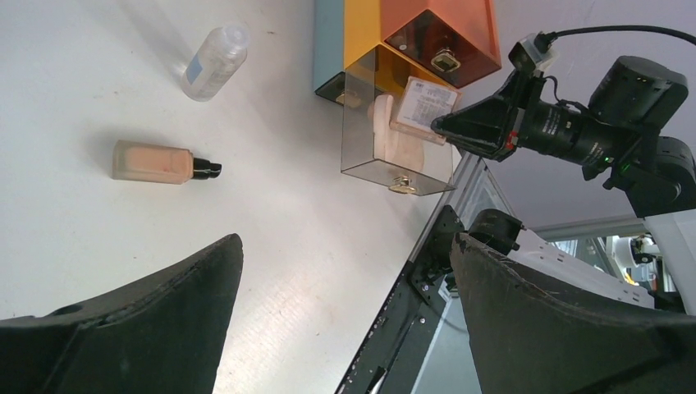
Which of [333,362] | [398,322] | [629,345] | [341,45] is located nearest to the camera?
[629,345]

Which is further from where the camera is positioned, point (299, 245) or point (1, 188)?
point (299, 245)

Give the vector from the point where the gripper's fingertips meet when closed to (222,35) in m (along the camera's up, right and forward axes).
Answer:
(0.172, -0.120, 0.183)

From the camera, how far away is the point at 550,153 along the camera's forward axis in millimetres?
407

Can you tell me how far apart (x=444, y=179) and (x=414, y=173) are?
59mm

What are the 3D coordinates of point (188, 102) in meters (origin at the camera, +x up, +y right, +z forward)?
(0.112, -0.188, 0.408)

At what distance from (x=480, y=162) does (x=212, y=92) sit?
64.0 centimetres

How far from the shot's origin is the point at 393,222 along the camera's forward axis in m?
0.60

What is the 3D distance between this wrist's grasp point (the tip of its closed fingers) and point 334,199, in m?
0.37

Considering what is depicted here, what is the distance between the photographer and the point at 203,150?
1.340ft

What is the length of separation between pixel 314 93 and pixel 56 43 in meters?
0.31

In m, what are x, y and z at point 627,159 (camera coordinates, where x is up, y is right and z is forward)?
(0.041, 0.294, 0.370)

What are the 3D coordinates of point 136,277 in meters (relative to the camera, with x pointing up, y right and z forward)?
(-0.076, -0.207, 0.339)

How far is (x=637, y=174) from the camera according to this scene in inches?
14.24

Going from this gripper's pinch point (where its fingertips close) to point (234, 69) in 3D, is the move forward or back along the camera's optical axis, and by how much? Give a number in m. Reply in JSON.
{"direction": "forward", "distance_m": 0.217}

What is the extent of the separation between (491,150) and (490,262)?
327mm

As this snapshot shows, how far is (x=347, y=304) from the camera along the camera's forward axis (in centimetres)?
49.8

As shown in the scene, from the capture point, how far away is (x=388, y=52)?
499mm

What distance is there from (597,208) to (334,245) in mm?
638

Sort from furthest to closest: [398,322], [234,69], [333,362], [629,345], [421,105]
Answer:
[398,322] > [333,362] > [421,105] > [234,69] > [629,345]

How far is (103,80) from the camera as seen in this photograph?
0.35m

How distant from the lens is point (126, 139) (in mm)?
358

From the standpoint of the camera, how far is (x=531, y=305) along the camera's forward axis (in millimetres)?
83

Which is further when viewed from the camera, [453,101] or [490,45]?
[490,45]

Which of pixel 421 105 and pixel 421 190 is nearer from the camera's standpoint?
pixel 421 105

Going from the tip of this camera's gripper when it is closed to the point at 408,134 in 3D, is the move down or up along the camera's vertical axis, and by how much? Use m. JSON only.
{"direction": "up", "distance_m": 0.097}

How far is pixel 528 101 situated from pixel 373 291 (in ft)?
1.09
